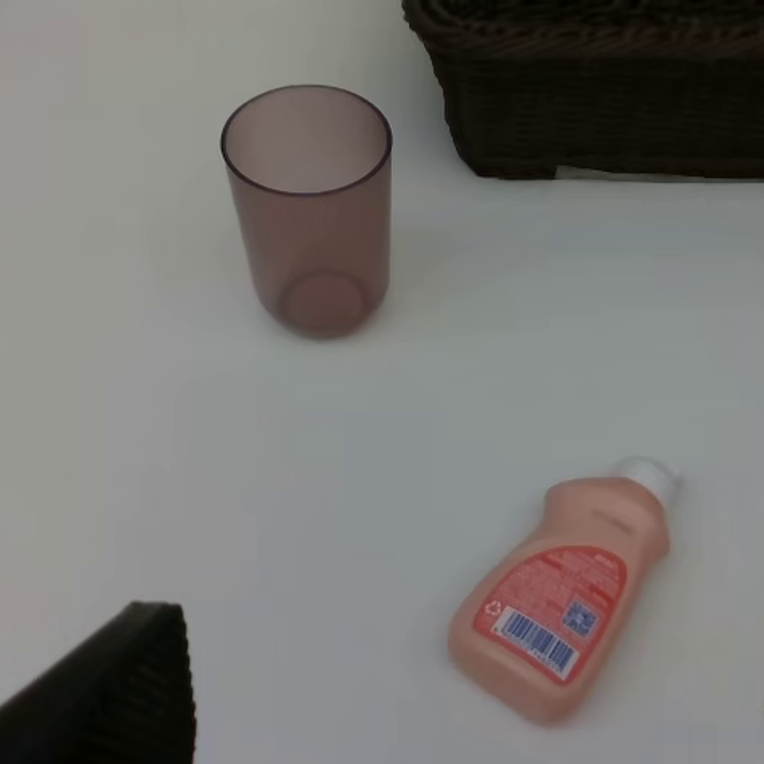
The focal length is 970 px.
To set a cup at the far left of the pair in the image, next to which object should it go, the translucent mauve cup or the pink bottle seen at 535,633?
the translucent mauve cup

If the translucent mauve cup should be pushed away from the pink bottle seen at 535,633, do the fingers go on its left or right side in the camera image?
right

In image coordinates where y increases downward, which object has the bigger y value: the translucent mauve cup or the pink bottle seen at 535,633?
the pink bottle

